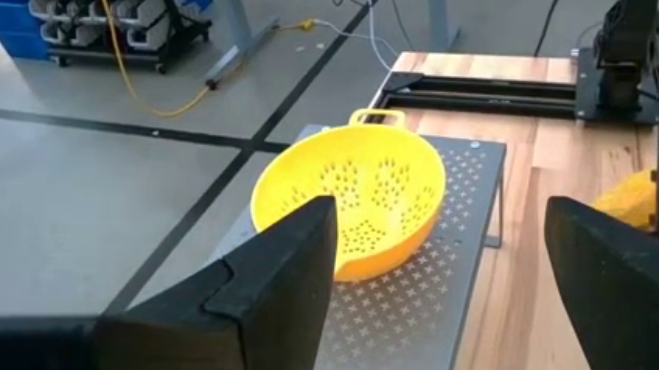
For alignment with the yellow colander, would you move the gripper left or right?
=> Left for the yellow colander.
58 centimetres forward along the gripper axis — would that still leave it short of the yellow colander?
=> No
